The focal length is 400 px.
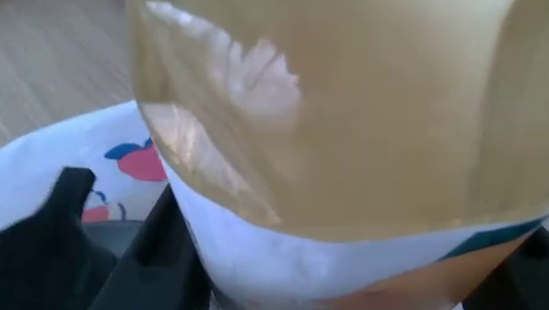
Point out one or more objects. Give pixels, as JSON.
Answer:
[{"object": "bottle", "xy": [390, 127]}]

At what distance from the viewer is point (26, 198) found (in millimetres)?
175

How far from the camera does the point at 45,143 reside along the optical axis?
169 millimetres

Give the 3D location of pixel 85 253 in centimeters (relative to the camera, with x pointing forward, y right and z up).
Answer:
(12.4, -5.7, -3.0)

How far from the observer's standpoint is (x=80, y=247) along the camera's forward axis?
0.406ft

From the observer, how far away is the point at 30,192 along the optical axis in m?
0.174

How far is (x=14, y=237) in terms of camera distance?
121 mm

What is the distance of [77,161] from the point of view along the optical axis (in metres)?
0.174

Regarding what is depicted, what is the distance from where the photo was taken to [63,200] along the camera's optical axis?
0.125 m

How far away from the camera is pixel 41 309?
0.115 metres
